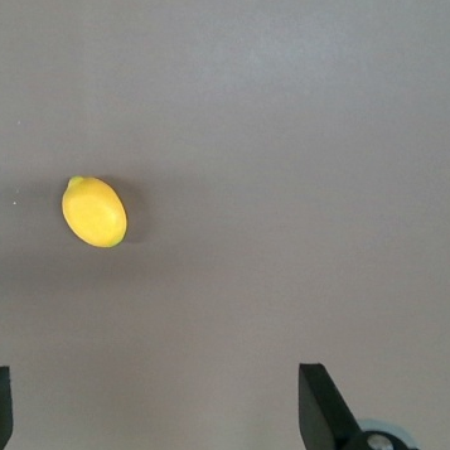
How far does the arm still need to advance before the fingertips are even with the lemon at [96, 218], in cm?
38.2 cm.
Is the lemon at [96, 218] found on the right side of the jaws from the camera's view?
No.
